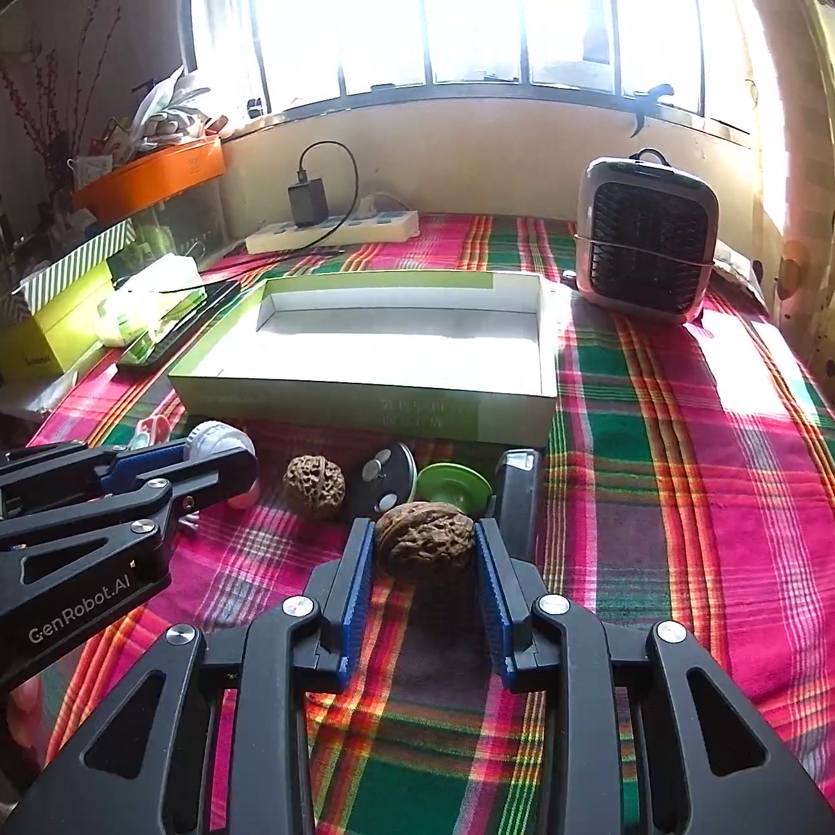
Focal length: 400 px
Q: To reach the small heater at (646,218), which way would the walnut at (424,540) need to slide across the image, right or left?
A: right
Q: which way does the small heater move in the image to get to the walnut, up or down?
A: down
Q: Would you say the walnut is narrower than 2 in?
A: yes
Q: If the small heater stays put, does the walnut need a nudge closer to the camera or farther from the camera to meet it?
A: farther
